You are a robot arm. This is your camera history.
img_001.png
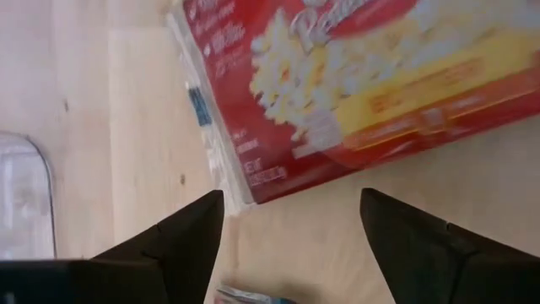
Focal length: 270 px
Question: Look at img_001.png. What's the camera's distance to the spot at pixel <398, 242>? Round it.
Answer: 3 inches.

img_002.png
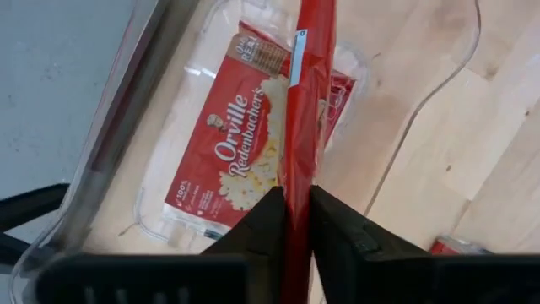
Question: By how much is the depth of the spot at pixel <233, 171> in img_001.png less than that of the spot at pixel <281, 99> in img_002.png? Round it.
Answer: 3 inches.

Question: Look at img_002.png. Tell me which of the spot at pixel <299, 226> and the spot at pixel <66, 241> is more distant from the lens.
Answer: The spot at pixel <66, 241>.

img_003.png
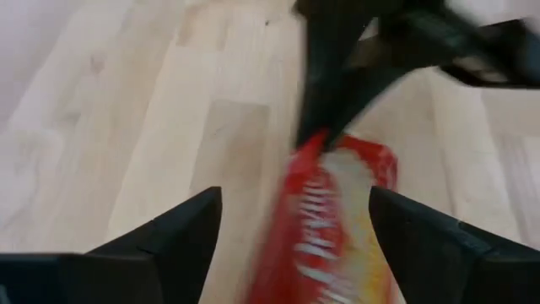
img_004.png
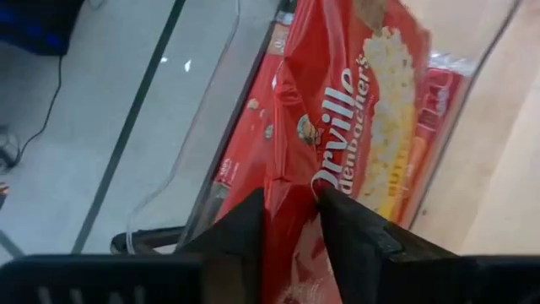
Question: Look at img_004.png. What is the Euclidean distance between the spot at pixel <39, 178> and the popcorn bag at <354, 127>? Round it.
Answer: 86 inches.

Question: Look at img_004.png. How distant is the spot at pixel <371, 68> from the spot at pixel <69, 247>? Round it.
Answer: 76 inches.

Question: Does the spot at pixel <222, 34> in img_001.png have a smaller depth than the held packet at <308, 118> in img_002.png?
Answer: No.

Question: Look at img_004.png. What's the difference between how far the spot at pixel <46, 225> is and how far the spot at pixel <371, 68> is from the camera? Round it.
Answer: 59 inches.

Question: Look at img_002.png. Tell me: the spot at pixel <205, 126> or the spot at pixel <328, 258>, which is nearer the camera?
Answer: The spot at pixel <328, 258>.

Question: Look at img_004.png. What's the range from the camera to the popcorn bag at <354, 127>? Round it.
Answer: 4 inches.

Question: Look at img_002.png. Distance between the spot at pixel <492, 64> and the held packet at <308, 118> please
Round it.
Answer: 9 inches.

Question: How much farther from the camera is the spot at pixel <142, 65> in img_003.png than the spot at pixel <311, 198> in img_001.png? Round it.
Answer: 3 inches.

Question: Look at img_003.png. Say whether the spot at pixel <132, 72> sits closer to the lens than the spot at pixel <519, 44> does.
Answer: No.

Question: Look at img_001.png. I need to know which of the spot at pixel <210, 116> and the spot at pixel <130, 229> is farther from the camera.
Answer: The spot at pixel <130, 229>.

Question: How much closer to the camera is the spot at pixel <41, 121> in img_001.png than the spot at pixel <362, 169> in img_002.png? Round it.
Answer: 2 inches.

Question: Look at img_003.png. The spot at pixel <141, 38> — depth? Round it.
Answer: 9 inches.

